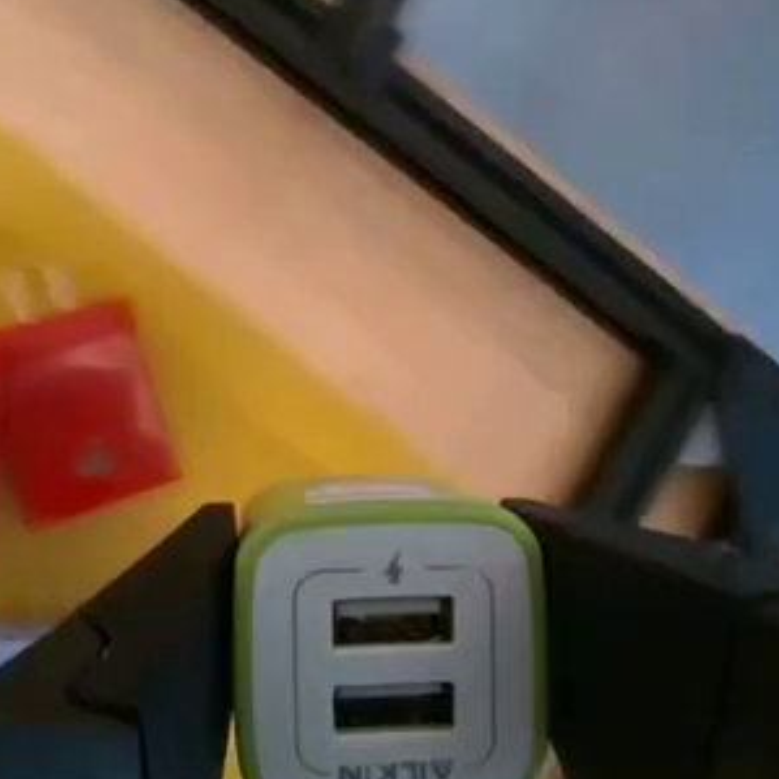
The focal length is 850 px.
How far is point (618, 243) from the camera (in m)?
0.29
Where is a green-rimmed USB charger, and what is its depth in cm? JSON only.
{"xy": [389, 566], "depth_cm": 8.3}
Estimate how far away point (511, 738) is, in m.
0.08
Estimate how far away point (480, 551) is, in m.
0.09
